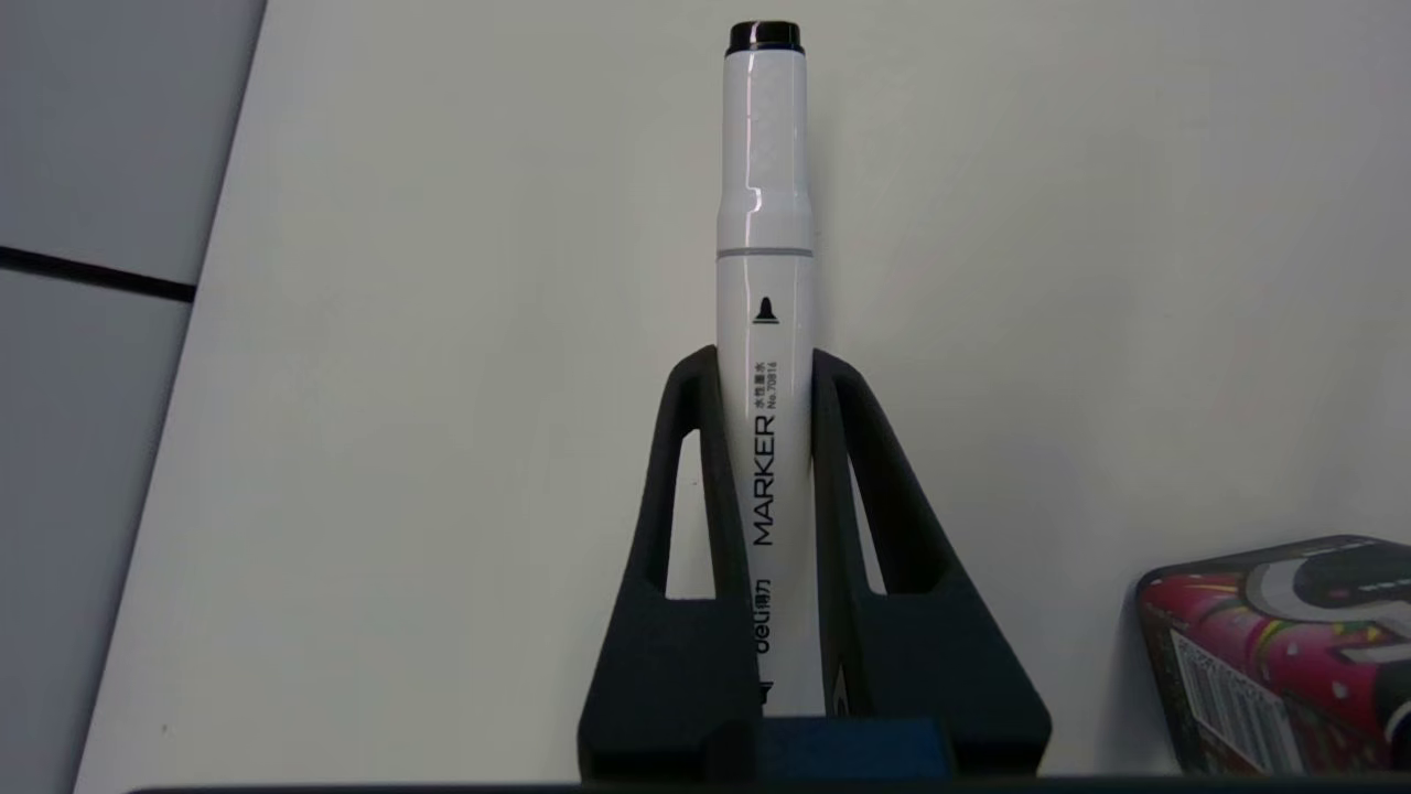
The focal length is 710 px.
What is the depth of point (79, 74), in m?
0.163
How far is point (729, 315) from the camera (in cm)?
12.0
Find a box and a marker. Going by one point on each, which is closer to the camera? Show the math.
Box: at (1285, 661), depth ≈ 9.0 cm
Marker: at (764, 277), depth ≈ 11.7 cm
Comparison: 9.0 < 11.7
Closer: box
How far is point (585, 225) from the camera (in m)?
0.168
